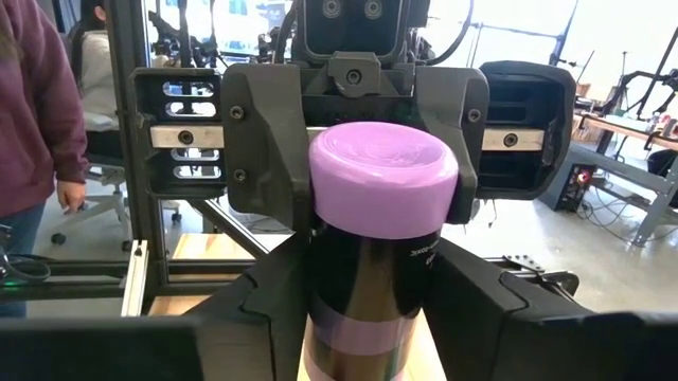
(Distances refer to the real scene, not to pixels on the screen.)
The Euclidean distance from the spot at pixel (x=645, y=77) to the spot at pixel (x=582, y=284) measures 2.322 m.
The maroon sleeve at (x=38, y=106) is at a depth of 0.904 m.
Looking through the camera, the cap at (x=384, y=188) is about 0.069 m away.
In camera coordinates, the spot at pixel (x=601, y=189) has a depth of 3.253 m.
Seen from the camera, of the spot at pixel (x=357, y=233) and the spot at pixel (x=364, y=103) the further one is the spot at pixel (x=364, y=103).
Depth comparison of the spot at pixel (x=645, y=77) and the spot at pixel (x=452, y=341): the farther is the spot at pixel (x=645, y=77).
